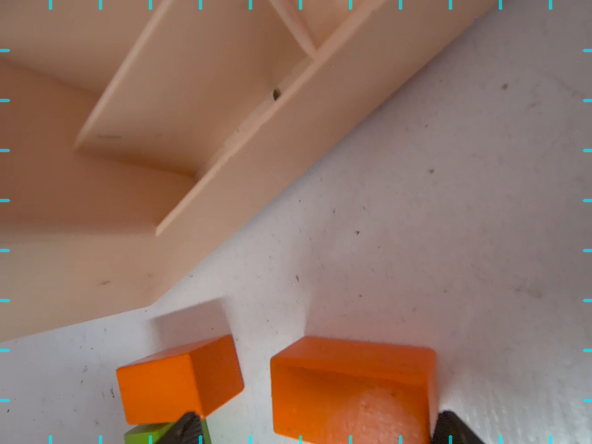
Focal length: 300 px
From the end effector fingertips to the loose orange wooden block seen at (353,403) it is 0.6 in.
